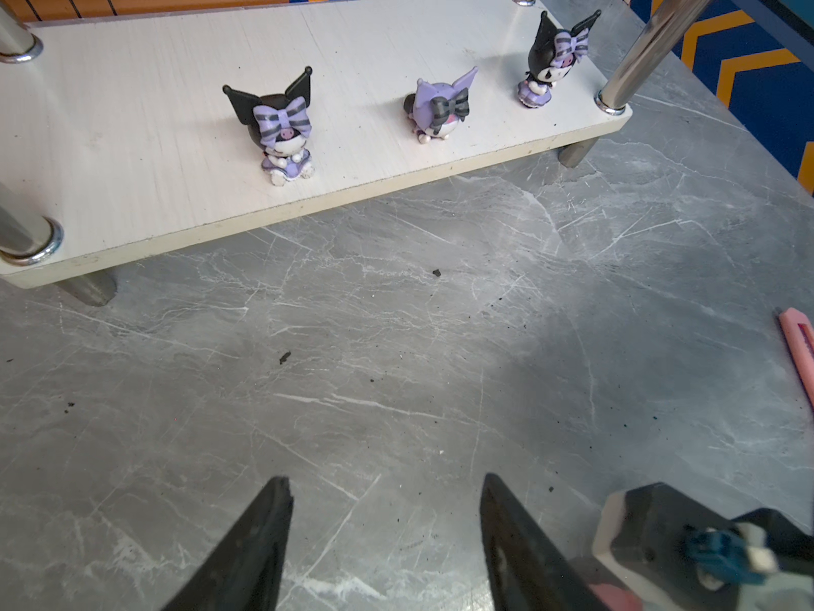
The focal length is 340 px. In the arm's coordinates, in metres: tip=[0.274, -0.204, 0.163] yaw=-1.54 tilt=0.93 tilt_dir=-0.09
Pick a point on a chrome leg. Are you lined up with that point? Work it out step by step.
Chrome leg: pixel (16, 45)
Where the gripper would land if lowered straight down: (345, 486)
Gap right in the picture ~ -0.246 m
Gap up in the picture ~ 0.259 m
Picture right, in the arm's axes = (cos(yaw), sin(yaw)) = (cos(-1.54), sin(-1.54)) = (0.031, -1.000)
Picture up, in the arm's axes = (-sin(yaw), cos(yaw)) = (1.000, 0.031)
Move = gap right * picture right + gap up * picture up = -0.246 * (0.031, -1.000) + 0.259 * (1.000, 0.031) = (0.251, 0.254) m
New position = tip + move = (0.274, -0.204) + (0.251, 0.254) = (0.525, 0.050) m
Length of the move = sqrt(0.251**2 + 0.254**2) = 0.357 m
Lined up (within 0.02 m)? 0.357 >= 0.02, so no
